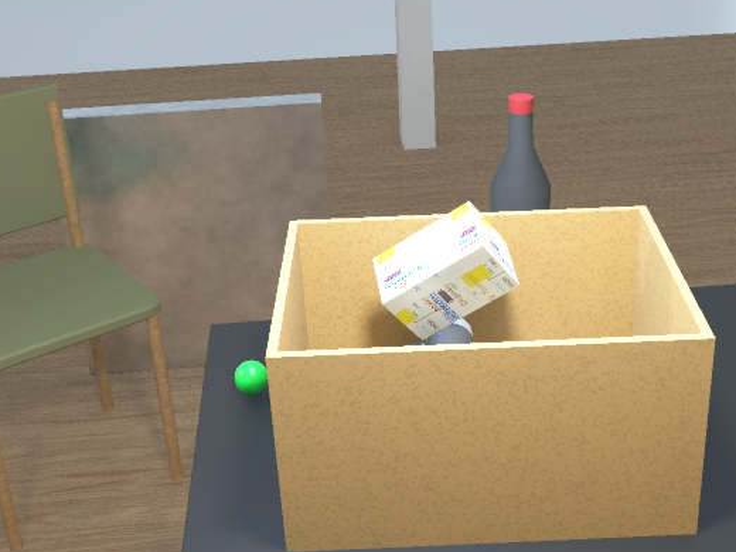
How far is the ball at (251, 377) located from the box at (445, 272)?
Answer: approximately 0.31 m
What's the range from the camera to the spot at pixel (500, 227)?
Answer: approximately 1.27 m
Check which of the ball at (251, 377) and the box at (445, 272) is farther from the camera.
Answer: the ball
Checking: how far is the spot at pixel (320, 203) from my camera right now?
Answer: approximately 2.91 m
